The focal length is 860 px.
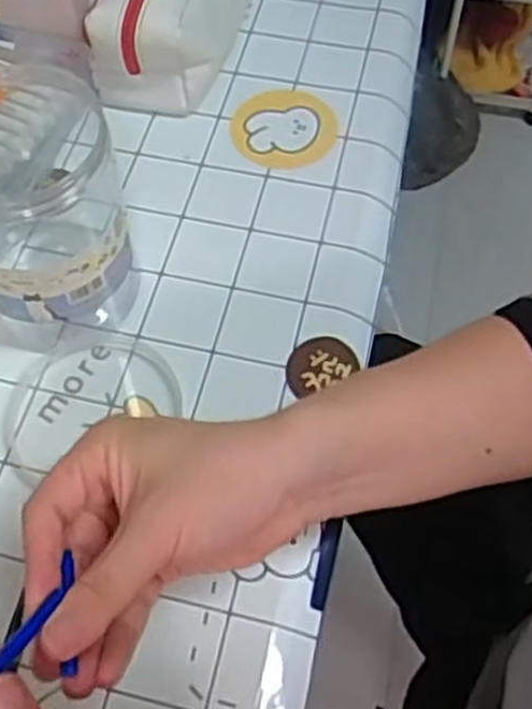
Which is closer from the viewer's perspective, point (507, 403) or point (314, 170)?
point (507, 403)

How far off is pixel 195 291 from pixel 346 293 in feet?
0.330

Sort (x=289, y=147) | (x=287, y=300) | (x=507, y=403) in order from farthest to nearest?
(x=289, y=147)
(x=287, y=300)
(x=507, y=403)

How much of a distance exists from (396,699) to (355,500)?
84.5cm

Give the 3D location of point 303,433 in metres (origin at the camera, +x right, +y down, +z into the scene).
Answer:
(0.017, 0.035, 0.401)

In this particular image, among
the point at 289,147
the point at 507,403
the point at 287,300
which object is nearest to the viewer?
the point at 507,403

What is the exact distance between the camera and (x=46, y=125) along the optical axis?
0.581 meters

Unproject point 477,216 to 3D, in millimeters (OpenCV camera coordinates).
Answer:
(413, -272, 1663)

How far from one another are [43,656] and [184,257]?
0.291 metres

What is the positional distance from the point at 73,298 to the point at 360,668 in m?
0.854

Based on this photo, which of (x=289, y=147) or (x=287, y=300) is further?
(x=289, y=147)

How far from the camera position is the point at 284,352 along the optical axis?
0.545m

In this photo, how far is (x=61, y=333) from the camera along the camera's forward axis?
54.3 centimetres

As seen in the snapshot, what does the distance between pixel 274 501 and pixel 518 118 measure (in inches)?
58.46

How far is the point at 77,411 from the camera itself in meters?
0.522

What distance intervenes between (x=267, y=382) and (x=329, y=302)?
0.234ft

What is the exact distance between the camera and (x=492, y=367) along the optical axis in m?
0.423

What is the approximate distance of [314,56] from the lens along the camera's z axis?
0.683 meters

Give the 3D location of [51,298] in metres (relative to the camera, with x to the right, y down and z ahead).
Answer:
(-0.123, -0.033, 0.486)

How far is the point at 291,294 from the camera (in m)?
0.567

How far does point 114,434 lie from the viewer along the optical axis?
0.410 metres

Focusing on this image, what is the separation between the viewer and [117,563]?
36.9 centimetres
